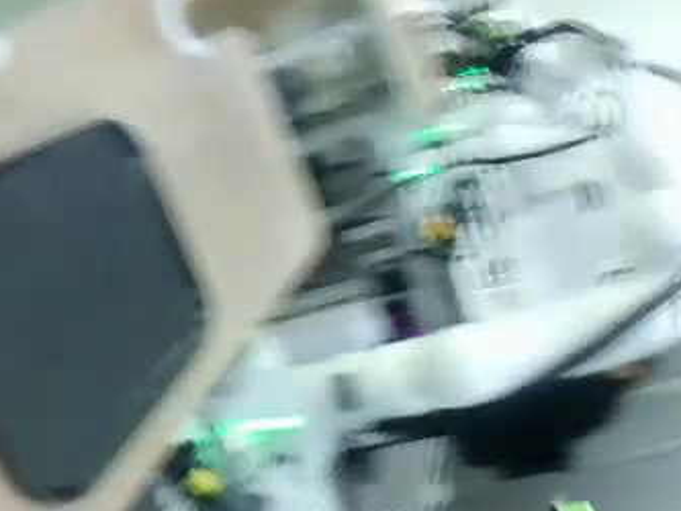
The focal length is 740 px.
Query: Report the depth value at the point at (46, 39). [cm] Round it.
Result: Close to 65 cm.
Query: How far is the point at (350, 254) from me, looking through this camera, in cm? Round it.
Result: Its depth is about 306 cm.
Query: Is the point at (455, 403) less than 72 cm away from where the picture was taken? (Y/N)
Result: N
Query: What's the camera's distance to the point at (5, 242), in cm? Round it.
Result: Depth: 54 cm.
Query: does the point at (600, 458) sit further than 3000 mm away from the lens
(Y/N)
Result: Y
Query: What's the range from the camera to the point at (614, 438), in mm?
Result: Maybe 4255 mm.
